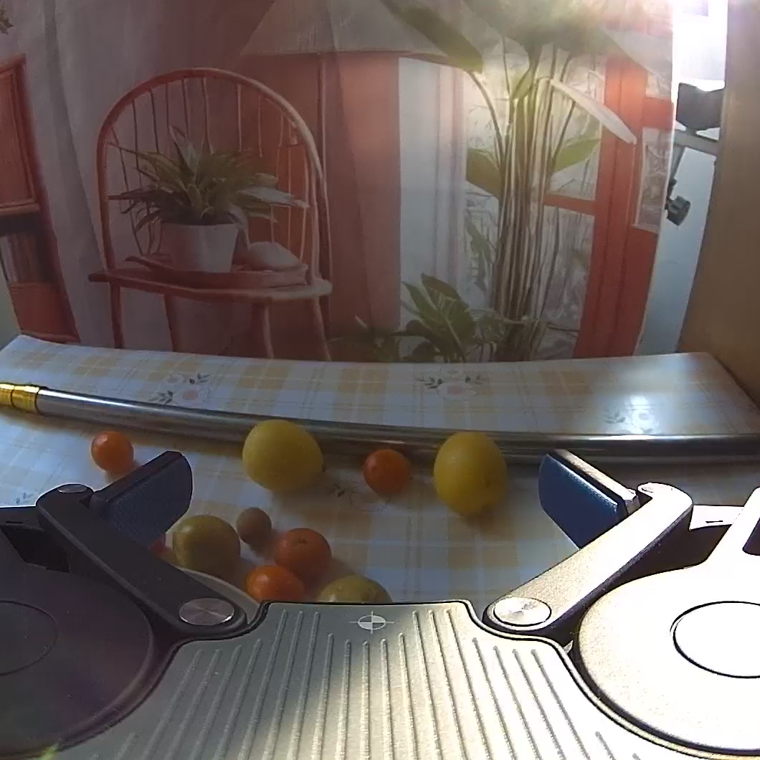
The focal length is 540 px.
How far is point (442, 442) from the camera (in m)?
0.418
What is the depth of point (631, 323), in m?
0.749
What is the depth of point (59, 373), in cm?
55.7
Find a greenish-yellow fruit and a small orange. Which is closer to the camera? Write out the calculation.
Greenish-yellow fruit: pixel (206, 542), depth ≈ 31.3 cm
Small orange: pixel (387, 470), depth ≈ 39.3 cm
Comparison: 31.3 < 39.3
Closer: greenish-yellow fruit
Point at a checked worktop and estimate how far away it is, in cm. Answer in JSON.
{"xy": [534, 395], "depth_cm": 50.8}
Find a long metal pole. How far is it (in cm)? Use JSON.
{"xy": [319, 431], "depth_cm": 43.0}
